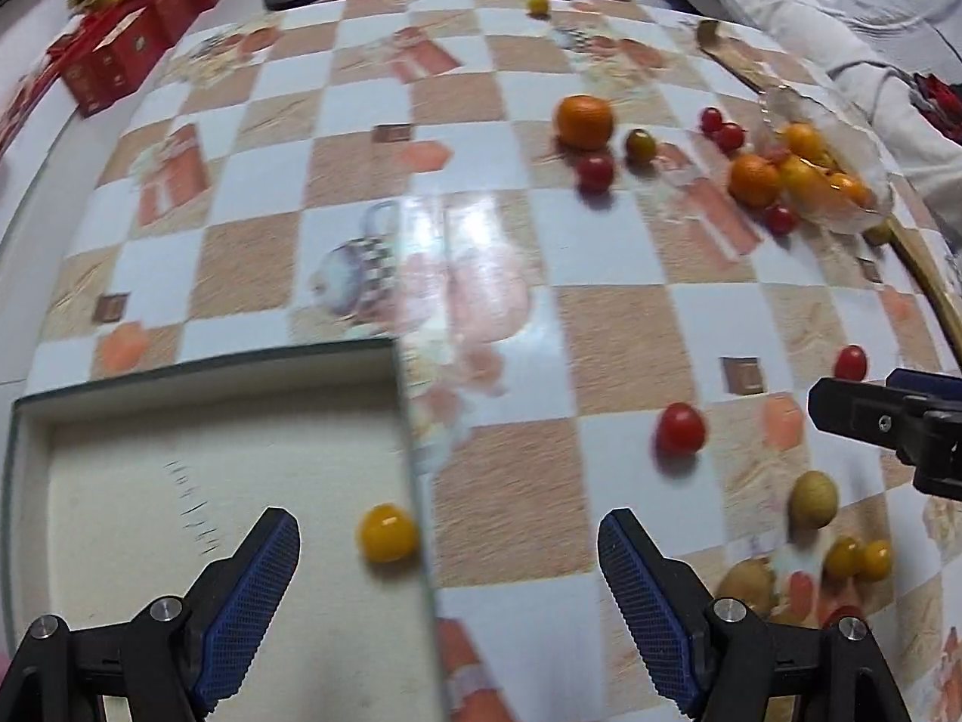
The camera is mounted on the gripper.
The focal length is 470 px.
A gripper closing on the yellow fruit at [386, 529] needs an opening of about 2 cm.
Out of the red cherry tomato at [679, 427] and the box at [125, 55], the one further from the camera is the box.
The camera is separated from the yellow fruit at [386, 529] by 16 cm.
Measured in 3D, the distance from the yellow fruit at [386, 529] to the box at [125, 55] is 205 cm.
